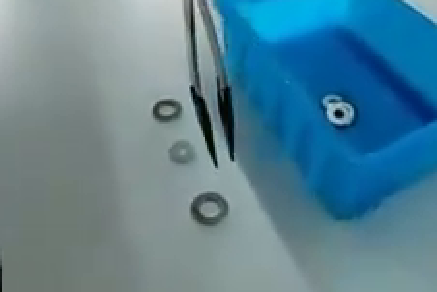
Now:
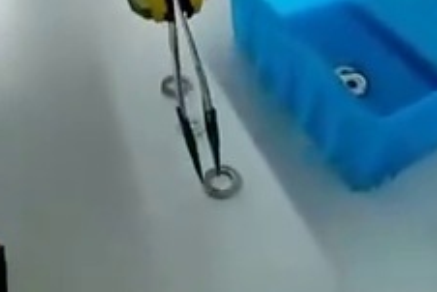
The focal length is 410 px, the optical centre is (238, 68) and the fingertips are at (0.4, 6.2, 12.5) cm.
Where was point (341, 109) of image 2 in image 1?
[326, 143]
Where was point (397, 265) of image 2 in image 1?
out of view
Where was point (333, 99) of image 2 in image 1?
[319, 133]
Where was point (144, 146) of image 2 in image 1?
[134, 167]
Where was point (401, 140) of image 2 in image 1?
[385, 174]
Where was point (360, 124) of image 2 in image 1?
[344, 160]
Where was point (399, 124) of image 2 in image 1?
[383, 160]
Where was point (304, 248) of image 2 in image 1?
[289, 276]
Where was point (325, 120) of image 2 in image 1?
[311, 152]
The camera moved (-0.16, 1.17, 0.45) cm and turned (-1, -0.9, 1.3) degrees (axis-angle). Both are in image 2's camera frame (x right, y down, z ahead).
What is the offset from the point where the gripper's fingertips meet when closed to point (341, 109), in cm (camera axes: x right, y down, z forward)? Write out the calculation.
Match in image 1: (326, 143)
Lens distortion: small
Without the rotation = (326, 143) rotated by (1, 0.9, -1.3) degrees = (334, 134)
Disparity in y = 134 - 109 = 25 px
Pixels from centre = 134 - 68 = 66 px
Depth = (focal length × move down - pixels from centre × move ahead) / disparity = (410 × 1.17 - 66 × 0.45) / 25 = (479.7 - 29.7) / 25 = 450 / 25 = 18.0 cm
Right of the camera = (x - centre x) × depth / focal length = (341 - 238) × 18.0 / 410 = 4.5 cm
Down from the camera = (y - centre y) × depth / focal length = (109 - 68) × 18.0 / 410 = 1.8 cm
From the fingertips = (right, down, depth) - fingertips = (4.5, 1.8, 18.0) - (0.4, 6.2, 12.5) = (4.1, -4.4, 5.5) cm
Would closing now pinch that exact spot? no
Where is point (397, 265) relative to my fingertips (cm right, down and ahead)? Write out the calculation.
Match in image 1: out of view, so can't triangulate
Depth ≈ 15.5 cm
Right of the camera ≈ 7.0 cm
Down from the camera ≈ 8.6 cm
From the fingertips = (right, down, depth) - fingertips = (7.0, 8.6, 15.5) - (0.4, 6.2, 12.5) = (6.6, 2.4, 3.0) cm
Would closing now pinch that exact spot? no
